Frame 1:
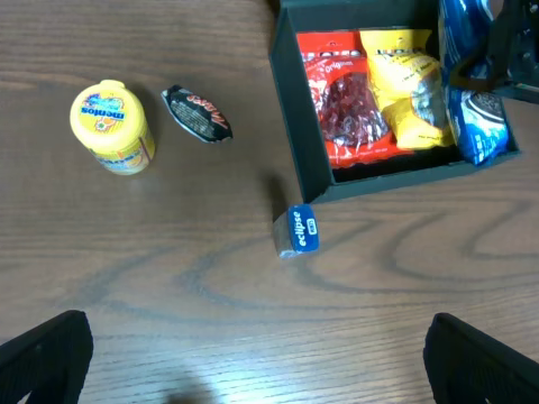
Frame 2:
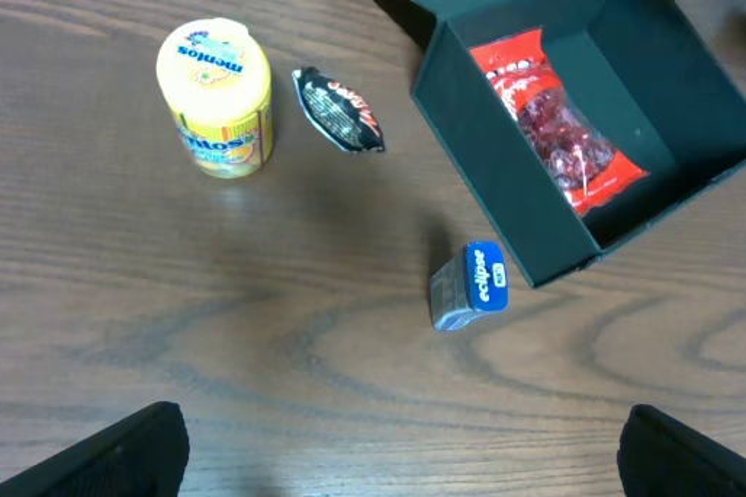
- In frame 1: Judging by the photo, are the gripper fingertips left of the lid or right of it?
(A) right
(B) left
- (A) right
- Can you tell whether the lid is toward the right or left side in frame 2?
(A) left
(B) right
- (A) left
